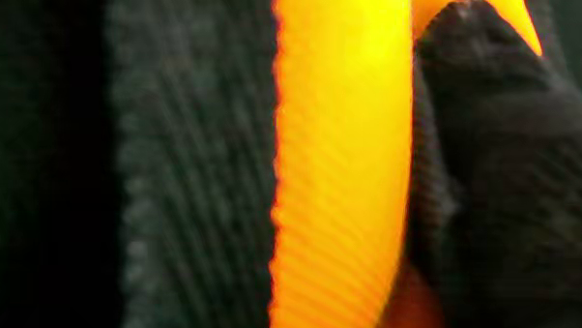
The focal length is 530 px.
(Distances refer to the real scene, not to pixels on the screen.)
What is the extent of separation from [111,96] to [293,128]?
0.063ft

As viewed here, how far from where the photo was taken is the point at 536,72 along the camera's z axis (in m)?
0.080

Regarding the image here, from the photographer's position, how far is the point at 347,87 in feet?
0.198

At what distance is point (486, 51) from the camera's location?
82mm

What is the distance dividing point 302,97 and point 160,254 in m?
0.022

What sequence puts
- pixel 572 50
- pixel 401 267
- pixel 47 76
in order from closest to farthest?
pixel 47 76 → pixel 401 267 → pixel 572 50

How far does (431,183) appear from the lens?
7.3 cm

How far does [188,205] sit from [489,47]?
2.16 inches

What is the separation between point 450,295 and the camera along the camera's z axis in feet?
0.233

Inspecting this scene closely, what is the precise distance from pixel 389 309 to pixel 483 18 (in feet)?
0.161

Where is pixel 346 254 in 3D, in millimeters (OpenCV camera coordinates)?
(6, 10, 63)

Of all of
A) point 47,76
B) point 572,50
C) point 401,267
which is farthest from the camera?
point 572,50

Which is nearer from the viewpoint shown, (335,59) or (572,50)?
(335,59)

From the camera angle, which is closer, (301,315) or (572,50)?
(301,315)

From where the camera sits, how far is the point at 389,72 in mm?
65

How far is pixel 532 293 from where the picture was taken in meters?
0.063

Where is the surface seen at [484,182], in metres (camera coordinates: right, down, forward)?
(0.025, 0.002, 0.071)

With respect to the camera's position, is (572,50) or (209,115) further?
(572,50)

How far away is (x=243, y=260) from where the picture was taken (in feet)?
0.184

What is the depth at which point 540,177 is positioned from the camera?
0.218 ft

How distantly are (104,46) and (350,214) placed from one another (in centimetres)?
3.3

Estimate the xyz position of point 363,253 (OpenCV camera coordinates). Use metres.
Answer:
(0.008, 0.010, 0.064)
